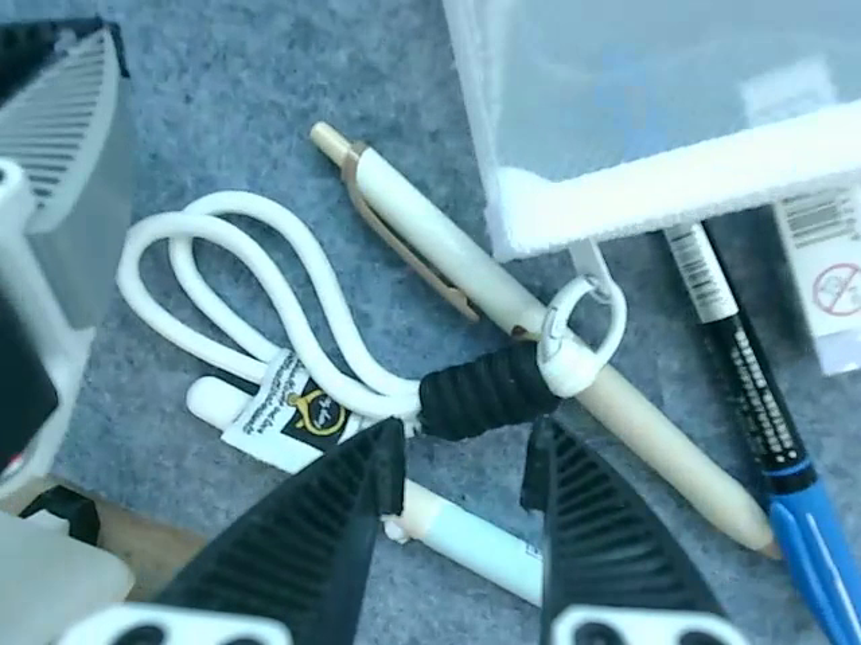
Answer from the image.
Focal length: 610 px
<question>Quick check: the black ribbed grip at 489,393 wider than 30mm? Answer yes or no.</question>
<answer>No.</answer>
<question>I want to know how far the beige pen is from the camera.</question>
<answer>148mm.</answer>
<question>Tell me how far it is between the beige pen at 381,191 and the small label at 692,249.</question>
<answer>72mm.</answer>
